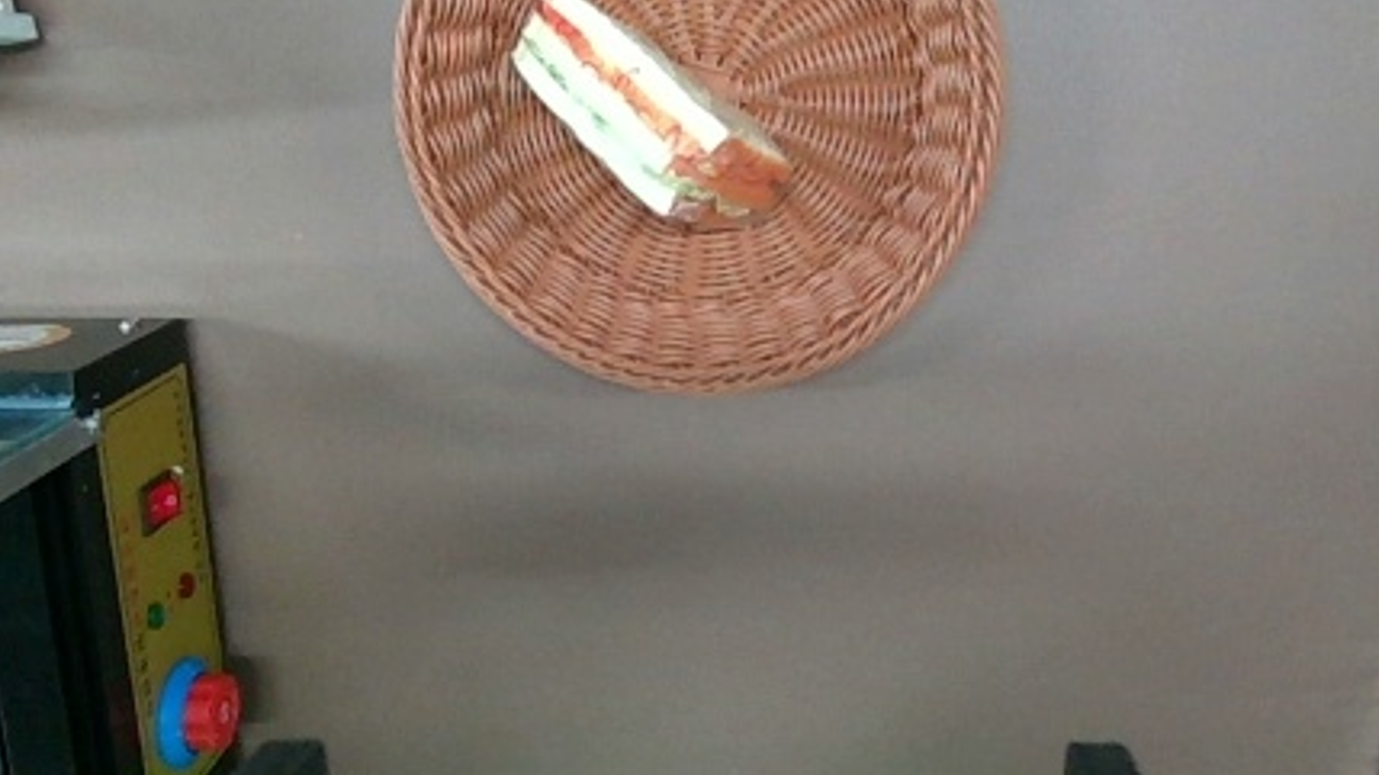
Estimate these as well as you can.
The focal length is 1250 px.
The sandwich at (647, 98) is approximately 5.3 cm in width.
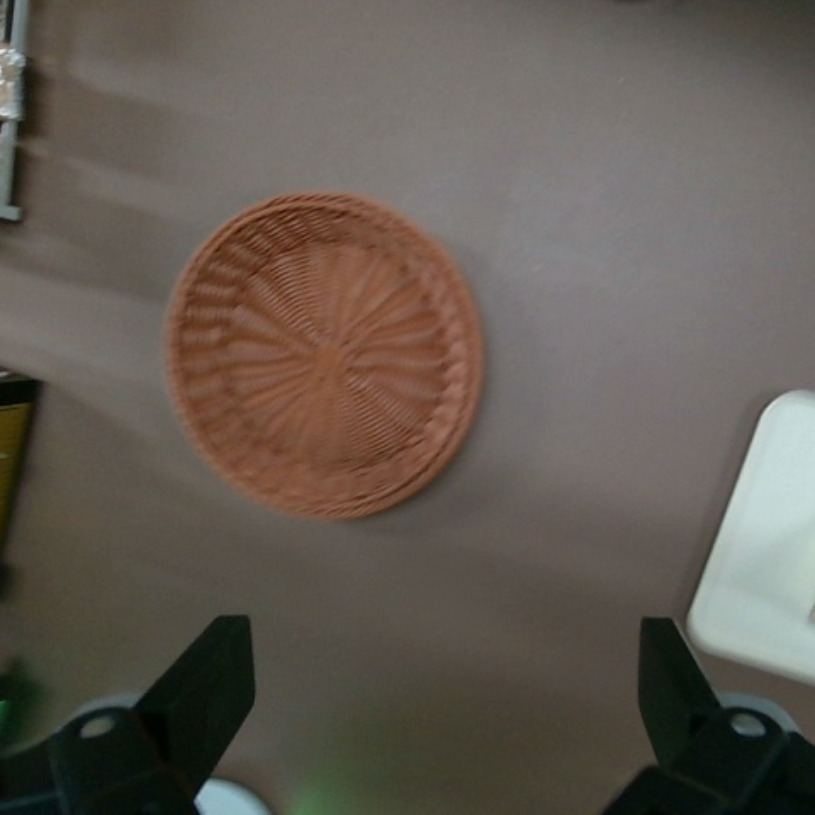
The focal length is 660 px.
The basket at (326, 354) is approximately 29.3 cm in width.
